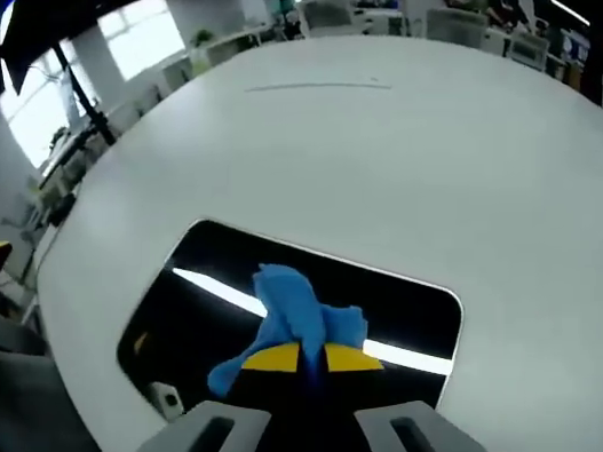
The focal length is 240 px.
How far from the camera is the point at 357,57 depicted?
0.470 m

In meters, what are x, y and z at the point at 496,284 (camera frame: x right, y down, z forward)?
(0.133, 0.038, 0.122)

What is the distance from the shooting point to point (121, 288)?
189 mm

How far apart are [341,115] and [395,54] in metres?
0.393

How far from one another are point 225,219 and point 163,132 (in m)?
0.370

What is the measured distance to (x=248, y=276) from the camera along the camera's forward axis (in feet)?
0.541

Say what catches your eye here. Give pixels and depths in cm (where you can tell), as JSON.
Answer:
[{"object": "mirror", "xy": [402, 311]}, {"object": "white bench", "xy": [379, 150], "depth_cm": 22.5}]

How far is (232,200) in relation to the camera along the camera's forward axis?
22.4cm

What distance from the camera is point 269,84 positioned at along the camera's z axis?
43.7cm

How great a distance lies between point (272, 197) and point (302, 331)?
13.5 cm

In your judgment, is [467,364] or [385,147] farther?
[385,147]

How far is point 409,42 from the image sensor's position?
22.08 inches

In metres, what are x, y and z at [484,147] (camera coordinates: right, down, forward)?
(0.205, -0.091, 0.203)

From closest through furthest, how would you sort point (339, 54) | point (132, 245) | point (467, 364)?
point (467, 364)
point (132, 245)
point (339, 54)

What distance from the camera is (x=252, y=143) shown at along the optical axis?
284mm

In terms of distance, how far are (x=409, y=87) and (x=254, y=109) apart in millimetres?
255

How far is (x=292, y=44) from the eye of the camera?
29.90 inches

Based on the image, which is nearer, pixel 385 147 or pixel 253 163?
pixel 385 147
